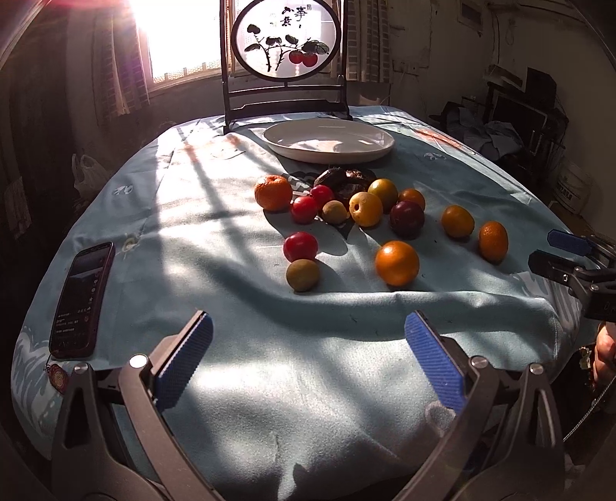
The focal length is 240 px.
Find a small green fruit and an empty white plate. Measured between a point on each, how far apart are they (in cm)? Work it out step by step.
Small green fruit: pixel (302, 274), depth ≈ 18.7 cm
Empty white plate: pixel (293, 148), depth ≈ 34.0 cm
Gap in the image plane ≈ 17.0 cm
Depth gap = 34.0 - 18.7 = 15.3 cm
Distance = sqrt(gap in the image plane^2 + depth gap^2) = sqrt(17.0^2 + 15.3^2) = 22.9 cm
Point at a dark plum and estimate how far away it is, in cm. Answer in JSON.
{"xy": [407, 218], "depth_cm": 23.0}
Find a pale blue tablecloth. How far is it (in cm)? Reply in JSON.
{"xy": [193, 216], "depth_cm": 27.6}
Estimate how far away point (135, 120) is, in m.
0.94
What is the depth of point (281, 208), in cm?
27.8
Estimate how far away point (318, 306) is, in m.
0.17
